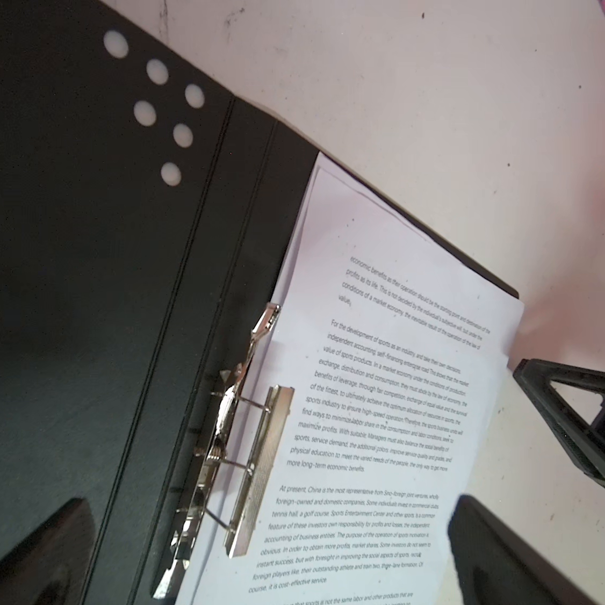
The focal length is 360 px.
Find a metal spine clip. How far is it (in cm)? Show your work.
Position in the image: (213, 455)
Edges: (204, 447), (271, 468)
Size in the image = sqrt((271 - 204)^2 + (468 - 447)^2) = 70 px
Real size ≈ 3.0 cm
Depth = focal length * real size / size in the image = 360 * 3.0 / 70 = 15.4 cm
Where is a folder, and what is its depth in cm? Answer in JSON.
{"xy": [16, 258], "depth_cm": 11.9}
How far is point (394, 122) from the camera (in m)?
0.19
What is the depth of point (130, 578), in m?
0.15
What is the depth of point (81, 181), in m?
0.12
